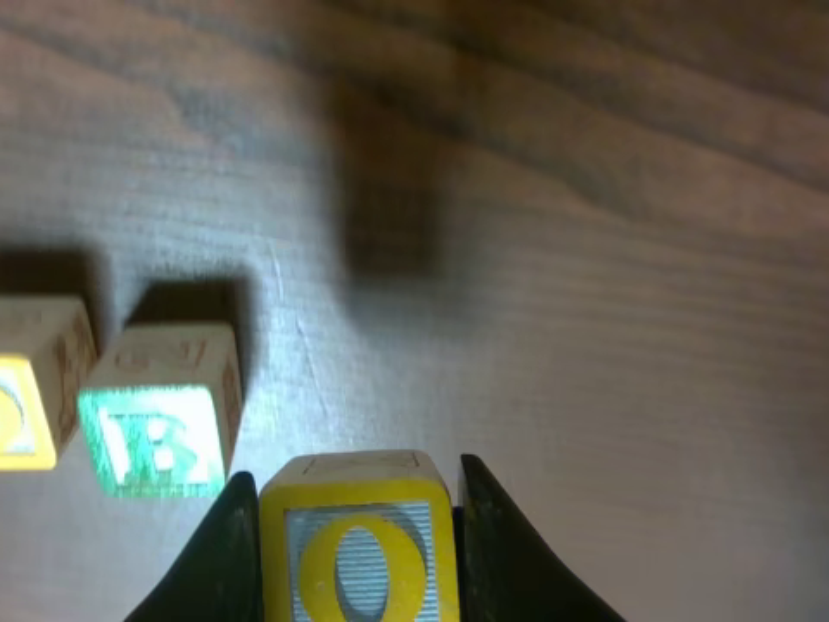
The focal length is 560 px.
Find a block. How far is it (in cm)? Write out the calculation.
Pixel: (358, 550)
Edge pixels: (261, 540), (453, 534)
Size in the image = sqrt((453 - 261)**2 + (540 - 534)**2) = 192 px
True size ~ 2.9 cm
Depth = focal length * true size / size in the image = 560 * 2.9 / 192 = 8.5 cm
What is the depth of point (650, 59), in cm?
12.0
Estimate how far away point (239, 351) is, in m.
0.150
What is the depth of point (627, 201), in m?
0.134
